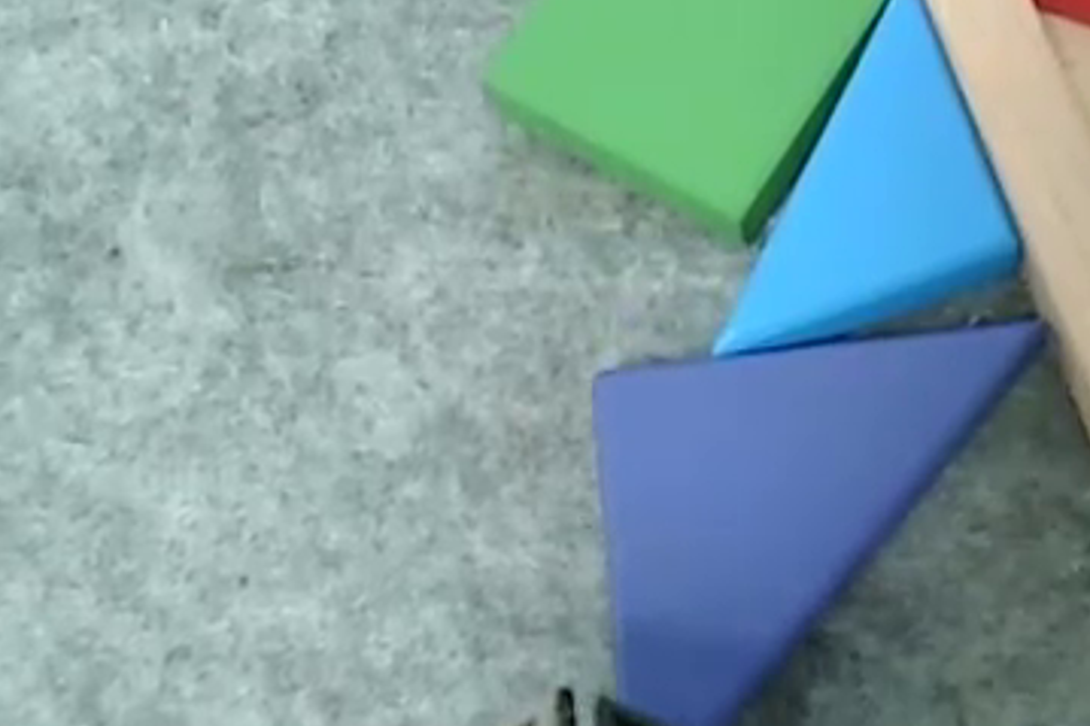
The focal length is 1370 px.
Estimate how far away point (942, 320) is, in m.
0.149
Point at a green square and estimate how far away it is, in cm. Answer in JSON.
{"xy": [699, 25], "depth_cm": 15.1}
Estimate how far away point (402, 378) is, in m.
0.155
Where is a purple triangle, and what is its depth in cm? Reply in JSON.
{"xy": [760, 475], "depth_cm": 13.9}
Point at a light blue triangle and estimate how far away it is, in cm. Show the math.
Location: (897, 223)
Edge pixels: (808, 165), (1014, 269)
Size in pixels = sqrt((1014 - 808)**2 + (269 - 165)**2) = 231 px
Physical size ~ 2.4 cm
Distance = focal length * physical size / size in pixels = 1370 * 2.4 / 231 = 14.2 cm
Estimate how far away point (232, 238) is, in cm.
16.3
